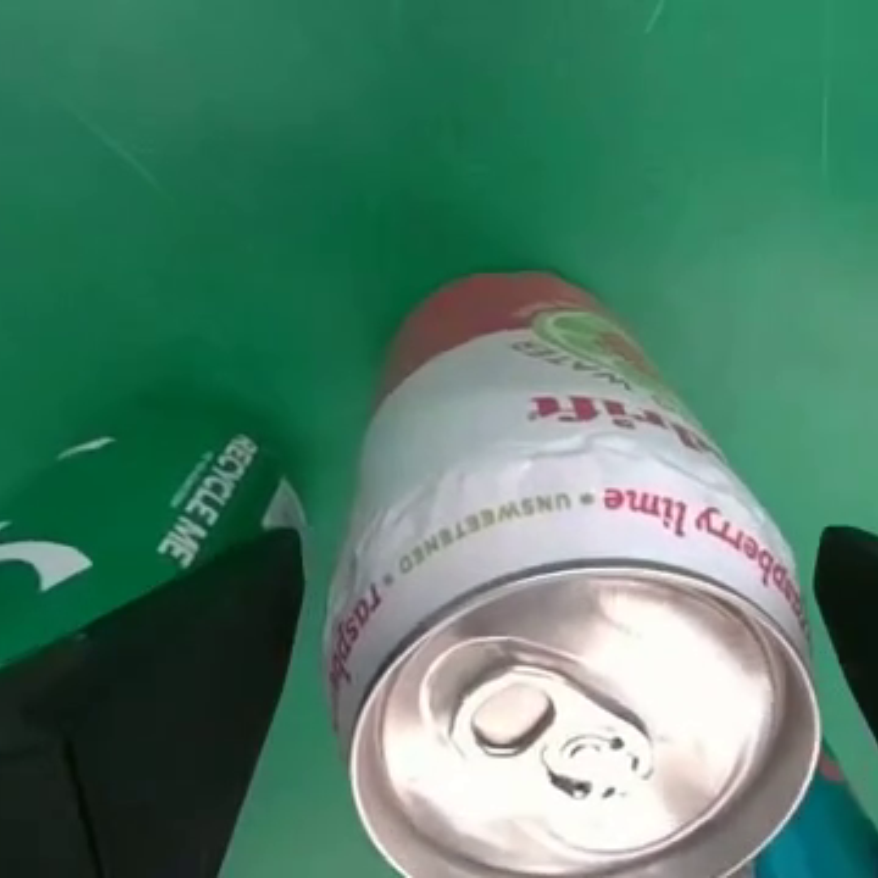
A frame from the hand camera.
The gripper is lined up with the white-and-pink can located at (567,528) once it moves 0.003 meters to the left and 0.015 meters up.
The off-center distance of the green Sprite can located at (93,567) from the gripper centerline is 0.076 meters to the left.
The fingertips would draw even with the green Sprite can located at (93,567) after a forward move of 0.016 meters.
